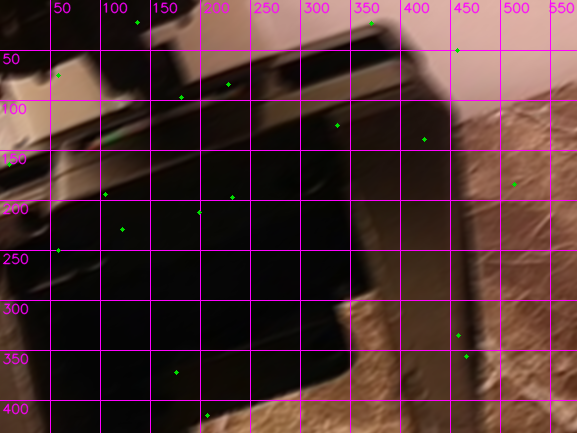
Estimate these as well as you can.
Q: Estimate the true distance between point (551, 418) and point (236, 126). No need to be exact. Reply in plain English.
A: As the crow flies, point (551, 418) to point (236, 126) is 31 cm.
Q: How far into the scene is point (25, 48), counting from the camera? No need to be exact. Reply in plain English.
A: Point (25, 48) has a depth from the camera of 10 cm.
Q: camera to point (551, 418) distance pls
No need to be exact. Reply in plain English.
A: The image puts point (551, 418) at a depth of 38 cm.
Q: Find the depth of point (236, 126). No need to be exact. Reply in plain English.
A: The camera sees point (236, 126) at a depth of 13 cm.
